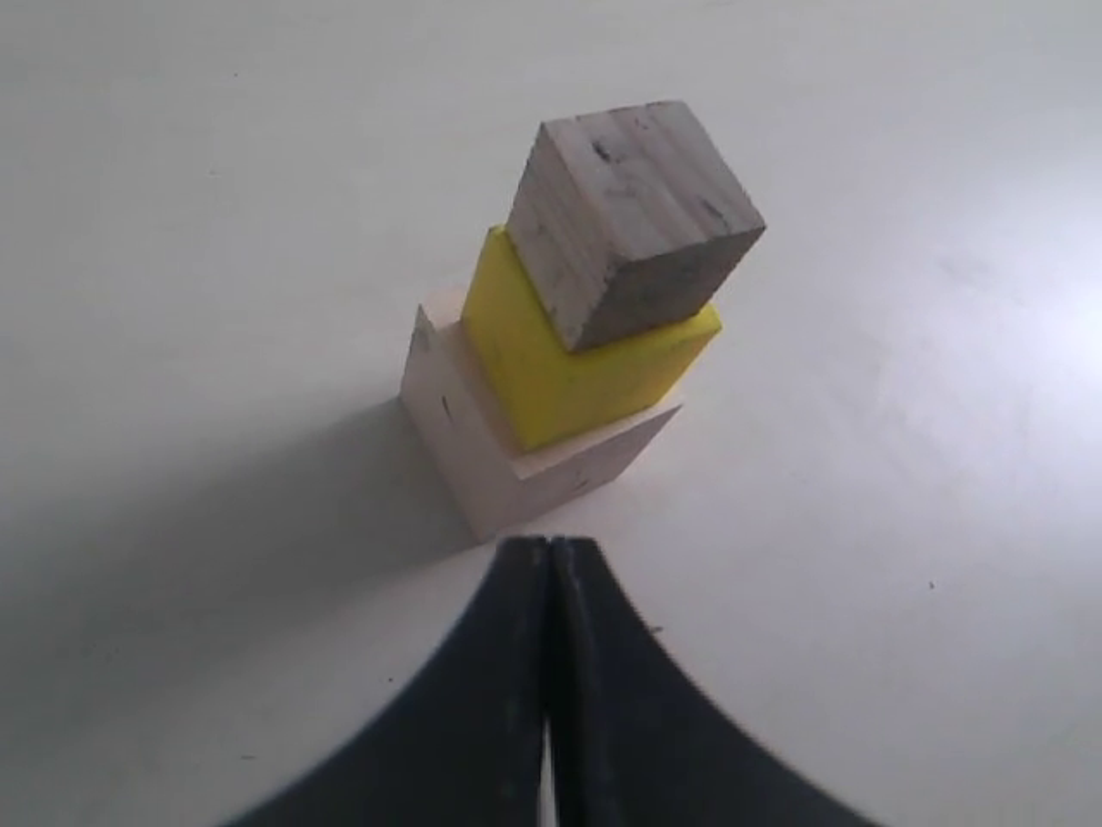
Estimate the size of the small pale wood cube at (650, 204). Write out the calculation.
Physical size: about 6.7 cm
Edges: (523, 265), (729, 167)
Apparent size = sqrt((729 - 523)^2 + (265 - 167)^2) = 228 px
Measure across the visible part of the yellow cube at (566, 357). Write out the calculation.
Physical size: about 7.8 cm
Edges: (463, 319), (663, 394)
Apparent size = sqrt((663 - 463)^2 + (394 - 319)^2) = 214 px
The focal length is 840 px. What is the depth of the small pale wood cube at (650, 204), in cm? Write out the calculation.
Depth = focal length * physical size / apparent size = 840 * 6.7 / 228 = 24.7 cm
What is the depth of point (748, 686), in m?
0.364
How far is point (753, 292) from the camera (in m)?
0.478
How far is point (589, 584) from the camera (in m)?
0.100
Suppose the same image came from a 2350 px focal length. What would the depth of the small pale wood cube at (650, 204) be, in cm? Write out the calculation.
Depth = focal length * physical size / apparent size = 2350 * 6.7 / 228 = 69.1 cm
